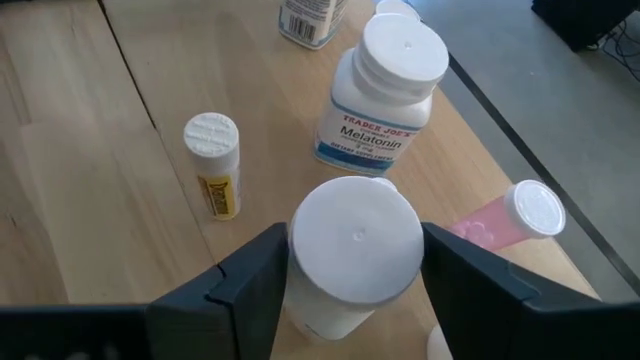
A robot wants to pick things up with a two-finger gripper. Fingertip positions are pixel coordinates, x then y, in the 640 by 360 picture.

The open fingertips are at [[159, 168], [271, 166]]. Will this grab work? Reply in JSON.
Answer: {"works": true}

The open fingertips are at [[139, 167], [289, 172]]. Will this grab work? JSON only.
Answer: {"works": true}

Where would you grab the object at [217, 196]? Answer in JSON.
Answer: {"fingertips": [[166, 178], [264, 164]]}

